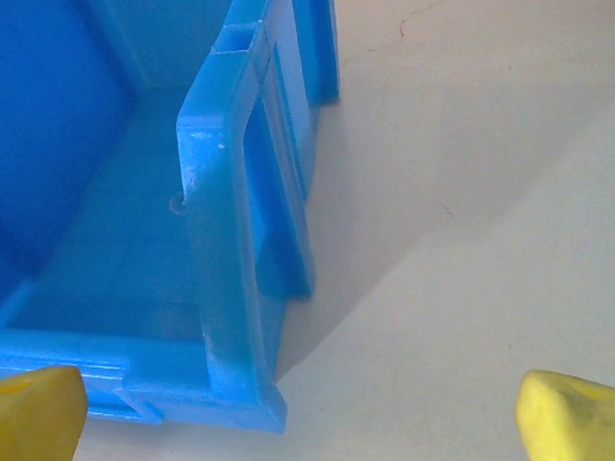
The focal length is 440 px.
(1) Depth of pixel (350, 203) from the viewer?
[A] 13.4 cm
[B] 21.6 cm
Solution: B
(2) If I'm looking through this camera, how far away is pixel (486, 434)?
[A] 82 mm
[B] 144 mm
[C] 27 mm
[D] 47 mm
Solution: B
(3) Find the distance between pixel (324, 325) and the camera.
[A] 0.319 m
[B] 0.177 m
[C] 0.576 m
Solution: B
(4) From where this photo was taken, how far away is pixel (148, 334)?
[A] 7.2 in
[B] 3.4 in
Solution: A
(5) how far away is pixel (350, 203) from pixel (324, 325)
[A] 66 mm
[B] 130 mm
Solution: A
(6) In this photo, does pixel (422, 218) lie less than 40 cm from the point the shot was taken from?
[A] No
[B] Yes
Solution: B
